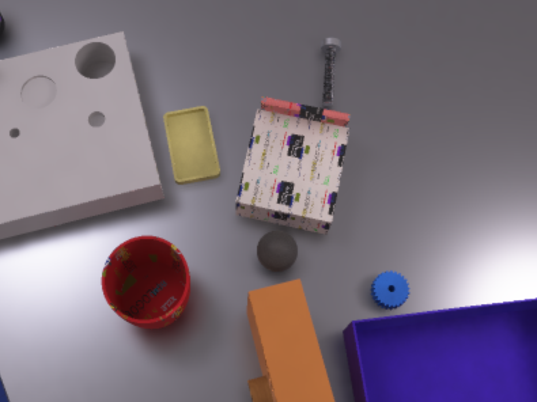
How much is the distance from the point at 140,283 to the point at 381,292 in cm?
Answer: Around 25.0 cm
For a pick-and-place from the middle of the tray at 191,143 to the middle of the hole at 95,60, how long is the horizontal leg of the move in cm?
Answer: Around 13.3 cm
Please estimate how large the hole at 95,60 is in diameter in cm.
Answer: Around 4.5 cm
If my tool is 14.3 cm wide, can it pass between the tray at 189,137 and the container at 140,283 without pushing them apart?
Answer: No
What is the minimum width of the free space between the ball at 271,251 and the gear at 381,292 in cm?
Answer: Around 8.2 cm
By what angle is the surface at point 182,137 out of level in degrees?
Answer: Around 0°
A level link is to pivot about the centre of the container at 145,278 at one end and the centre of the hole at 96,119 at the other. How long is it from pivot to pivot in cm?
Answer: Around 18.8 cm
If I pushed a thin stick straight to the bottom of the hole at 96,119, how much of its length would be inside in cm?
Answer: Around 1.0 cm
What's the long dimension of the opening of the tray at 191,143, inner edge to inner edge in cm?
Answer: Around 7.8 cm
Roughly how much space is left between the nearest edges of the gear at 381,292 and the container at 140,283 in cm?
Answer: Around 18.7 cm
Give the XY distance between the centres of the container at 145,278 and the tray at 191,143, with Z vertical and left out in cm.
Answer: Around 16.9 cm
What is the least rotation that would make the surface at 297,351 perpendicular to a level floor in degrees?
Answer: Around 90°
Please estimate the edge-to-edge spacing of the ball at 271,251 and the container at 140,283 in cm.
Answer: Around 7.5 cm
